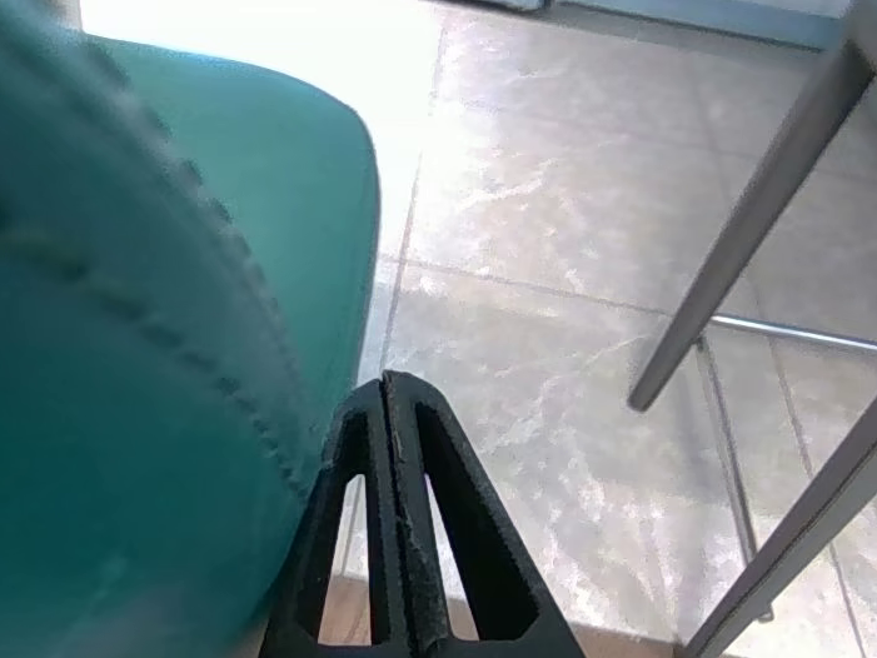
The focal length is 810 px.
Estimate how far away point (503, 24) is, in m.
2.036
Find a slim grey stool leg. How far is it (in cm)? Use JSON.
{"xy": [843, 75], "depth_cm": 82.4}
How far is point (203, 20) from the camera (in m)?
1.843
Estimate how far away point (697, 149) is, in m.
1.734
